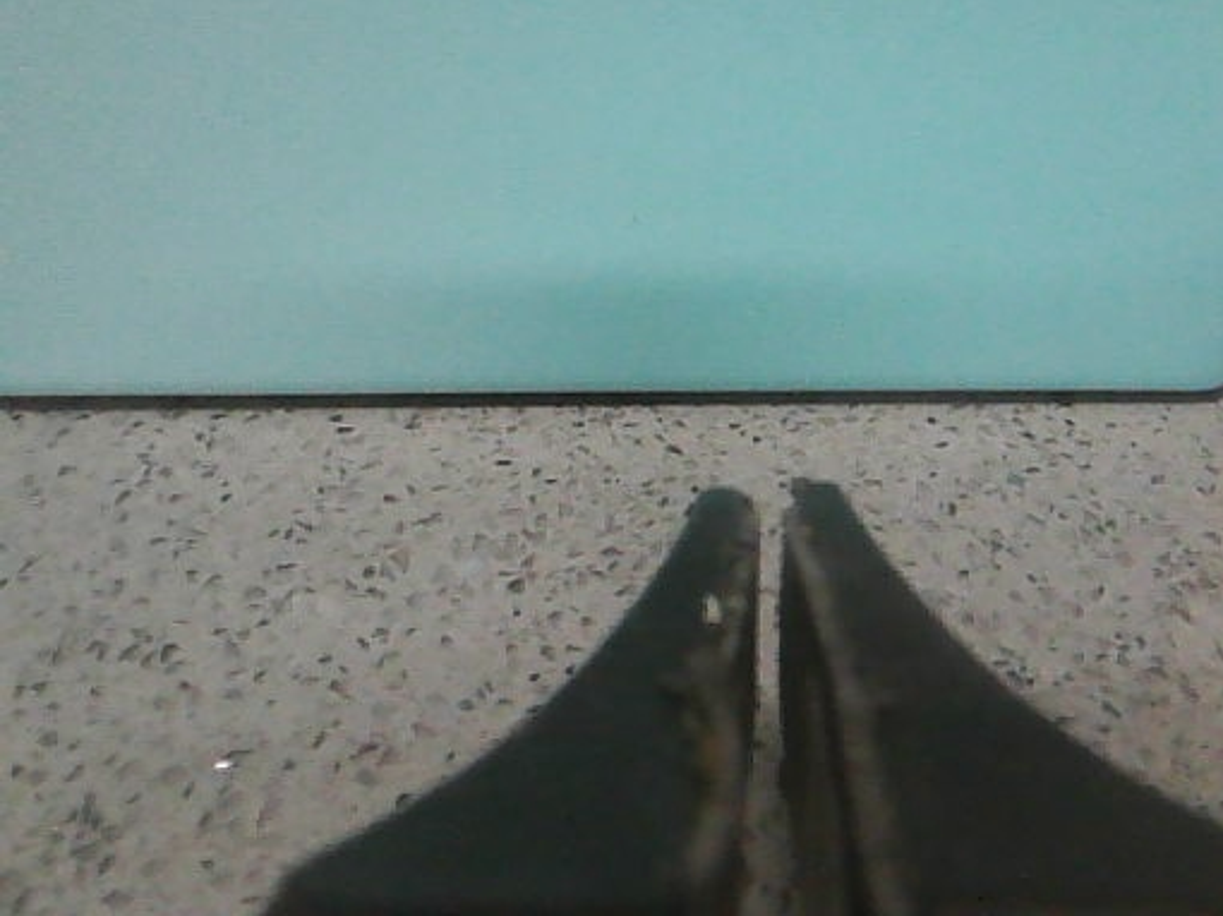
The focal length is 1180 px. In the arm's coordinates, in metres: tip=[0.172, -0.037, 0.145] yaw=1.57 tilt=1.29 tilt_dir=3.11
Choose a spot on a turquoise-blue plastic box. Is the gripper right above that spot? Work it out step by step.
Turquoise-blue plastic box: at (711, 77)
Where the gripper would land: (712, 849)
Gap right in the image ≈ -0.011 m
Gap up in the image ≈ 0.074 m
Image right, in the arm's axes = (cos(yaw), sin(yaw)) = (cos(1.57), sin(1.57)) = (0.001, 1.000)
Image up, in the arm's axes = (-sin(yaw), cos(yaw)) = (-1.000, 0.001)
Move = gap right · image right + gap up · image up = -0.011 · (0.001, 1.000) + 0.074 · (-1.000, 0.001) = (-0.074, -0.011) m
Target = tip + move = (0.172, -0.037) + (-0.074, -0.011) = (0.098, -0.048) m
Distance to move = √((-0.074)² + (-0.011)²) = 0.075 m
Lined up (within 0.02 m)? 0.075 ≥ 0.02, so no
